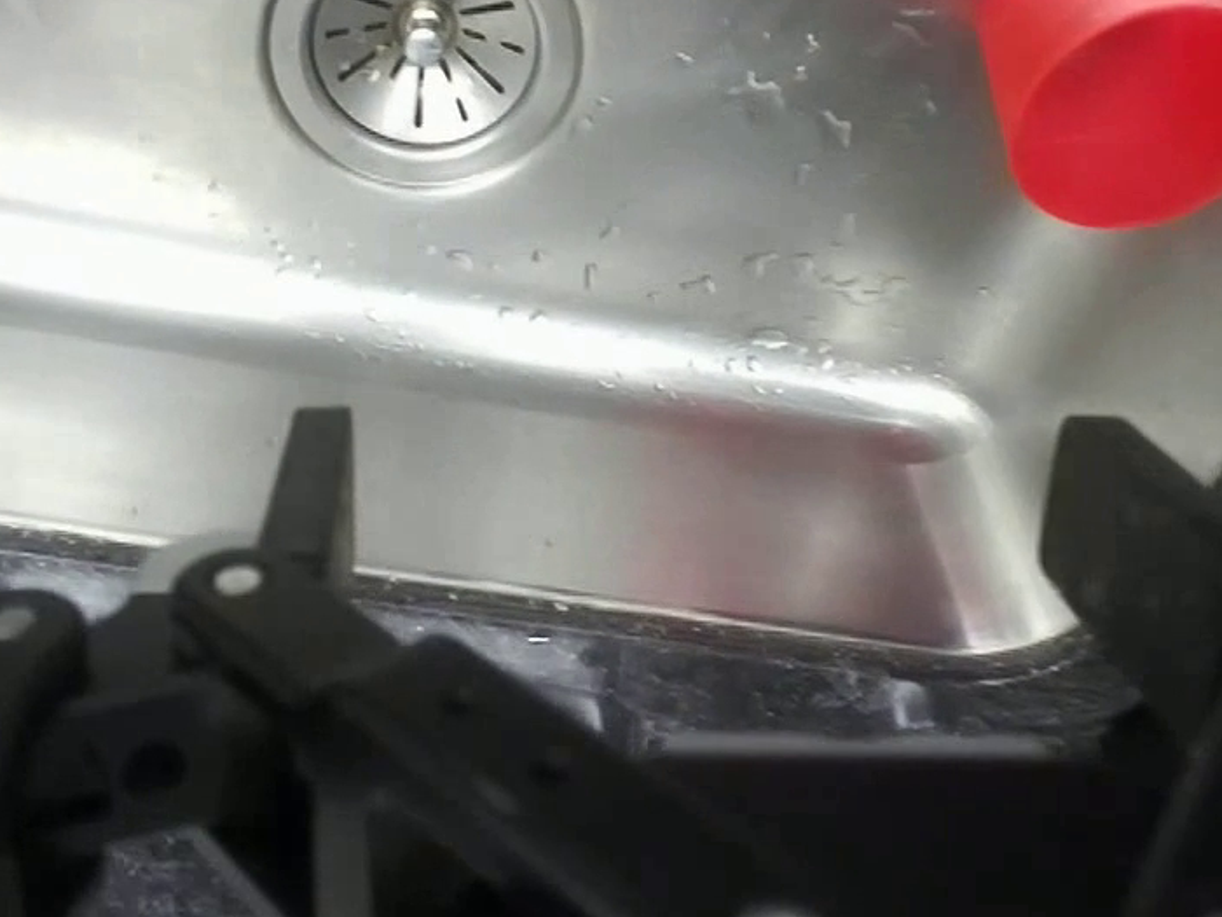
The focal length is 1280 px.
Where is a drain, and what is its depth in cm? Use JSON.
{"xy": [423, 11], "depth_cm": 44.4}
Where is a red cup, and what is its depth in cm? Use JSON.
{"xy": [1137, 72], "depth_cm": 35.9}
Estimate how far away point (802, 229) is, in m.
0.497
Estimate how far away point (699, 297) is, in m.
0.522
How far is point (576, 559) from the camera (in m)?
0.506
